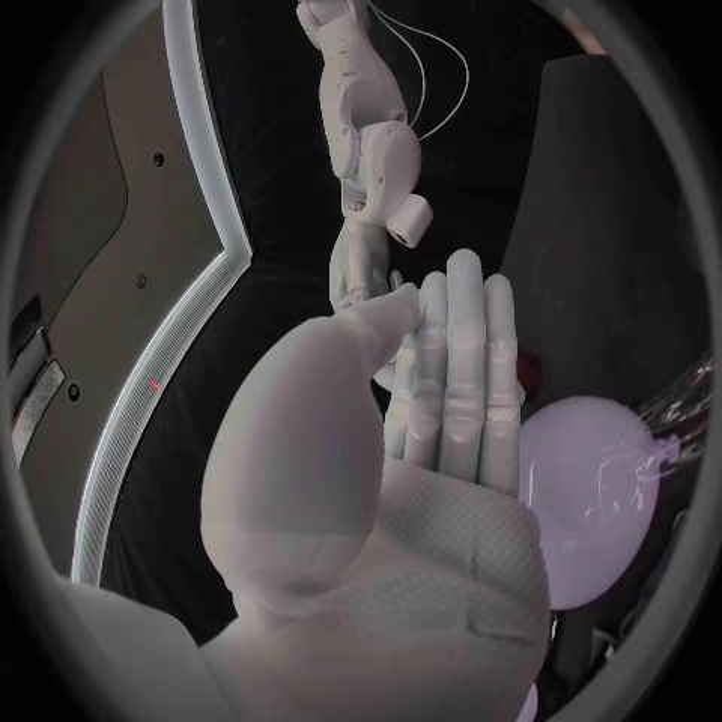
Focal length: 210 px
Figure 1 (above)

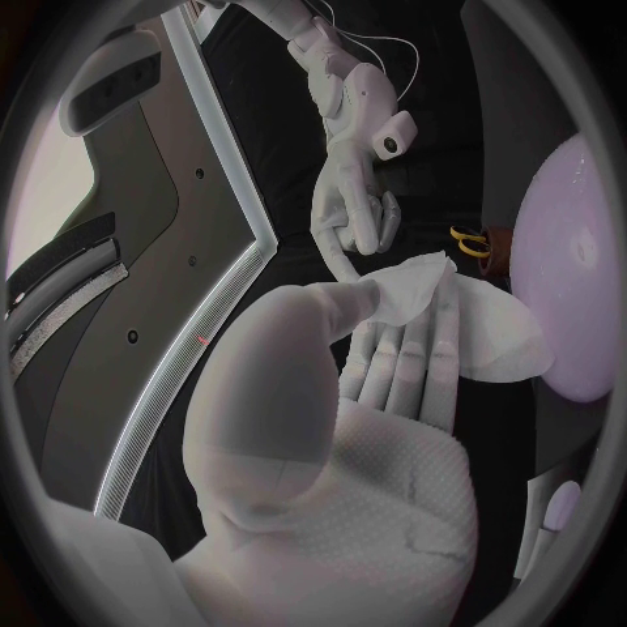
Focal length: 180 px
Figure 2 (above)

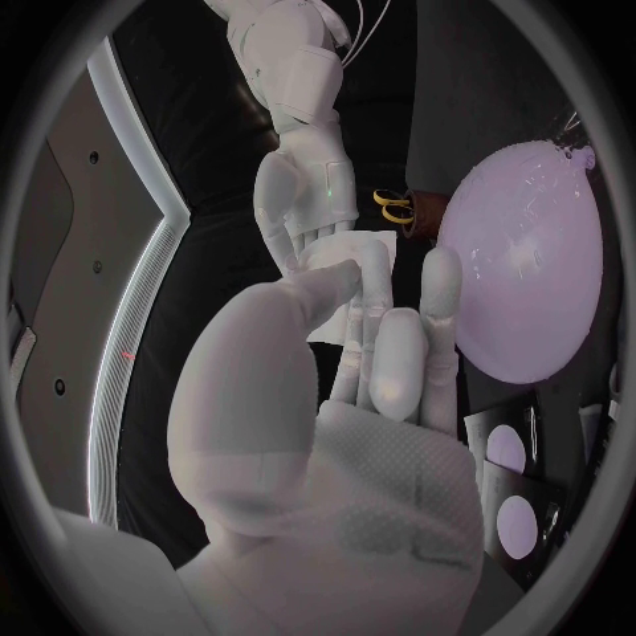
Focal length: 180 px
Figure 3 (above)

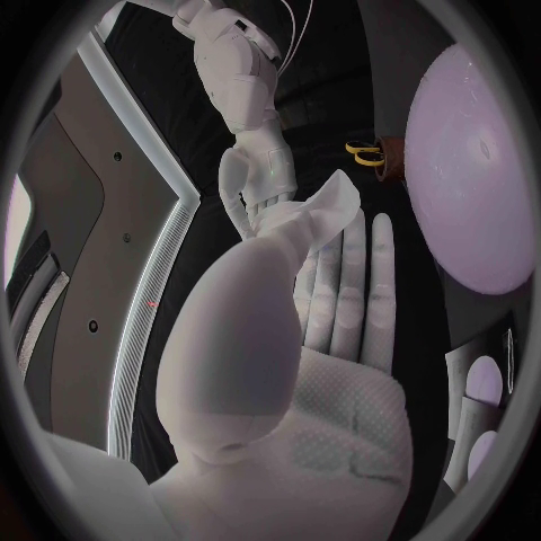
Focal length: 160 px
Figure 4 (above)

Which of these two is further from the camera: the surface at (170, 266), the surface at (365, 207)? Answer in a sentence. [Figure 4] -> The surface at (170, 266) is the farther one.
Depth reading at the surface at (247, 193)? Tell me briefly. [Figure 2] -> Estimated at 1.375 meters.
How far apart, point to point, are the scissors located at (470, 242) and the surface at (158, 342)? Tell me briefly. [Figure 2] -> approx 1.643 meters
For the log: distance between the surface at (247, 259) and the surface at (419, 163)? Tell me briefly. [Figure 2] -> Approximately 1.464 meters.
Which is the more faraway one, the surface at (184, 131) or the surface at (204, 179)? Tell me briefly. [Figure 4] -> Farther: the surface at (204, 179)
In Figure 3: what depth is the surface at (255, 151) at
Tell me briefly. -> Roughly 0.938 meters.
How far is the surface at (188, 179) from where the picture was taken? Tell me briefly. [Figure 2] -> Approximately 0.966 meters.
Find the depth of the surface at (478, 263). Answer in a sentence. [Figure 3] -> It's 0.102 meters away.
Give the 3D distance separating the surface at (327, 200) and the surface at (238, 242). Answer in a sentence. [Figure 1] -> My estimate is 0.781 meters.
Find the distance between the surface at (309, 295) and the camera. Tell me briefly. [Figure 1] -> Roughly 1.151 meters from the viewpoint.
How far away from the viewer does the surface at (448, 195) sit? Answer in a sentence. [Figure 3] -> The camera is 0.299 meters from the surface at (448, 195).
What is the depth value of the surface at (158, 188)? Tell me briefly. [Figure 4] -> Roughly 1.103 meters from the viewpoint.
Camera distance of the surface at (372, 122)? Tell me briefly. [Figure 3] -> Approximately 0.767 meters.
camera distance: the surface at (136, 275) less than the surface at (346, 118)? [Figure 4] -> No.
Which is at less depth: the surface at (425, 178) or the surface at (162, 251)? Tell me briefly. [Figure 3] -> The surface at (425, 178), it seems.
